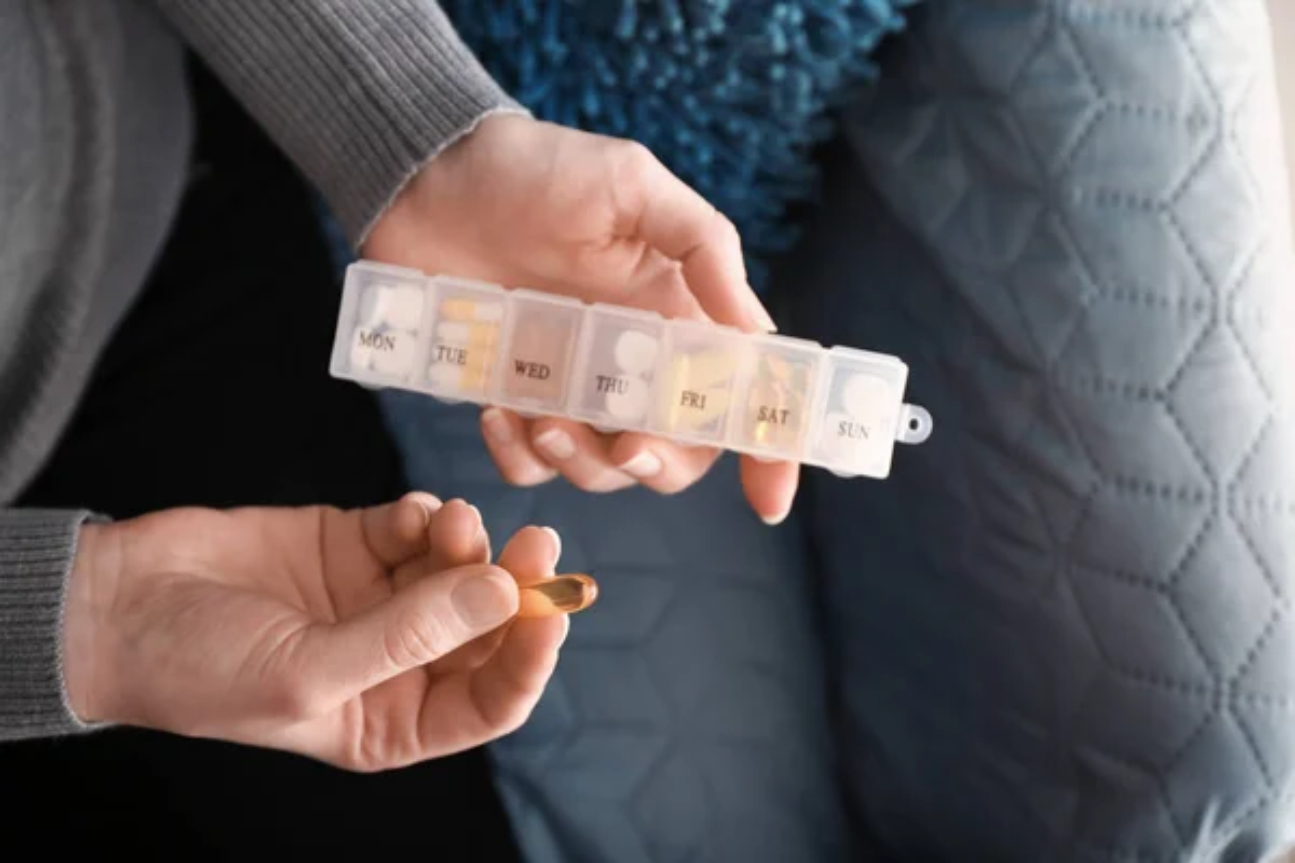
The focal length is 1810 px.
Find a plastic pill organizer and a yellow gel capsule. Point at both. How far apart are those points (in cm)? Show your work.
Plastic pill organizer: pixel (624, 370), depth ≈ 44.4 cm
Yellow gel capsule: pixel (557, 596), depth ≈ 41.5 cm
Difference in the image plane ≈ 5.5 cm
Depth difference = 44.4 − 41.5 = 2.9 cm
Total distance = √(difference in the image plane² + depth difference²) = √(5.5² + 2.9²) = 6.2 cm
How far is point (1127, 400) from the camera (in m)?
0.47
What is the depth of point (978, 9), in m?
0.49
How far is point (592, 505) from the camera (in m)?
0.55
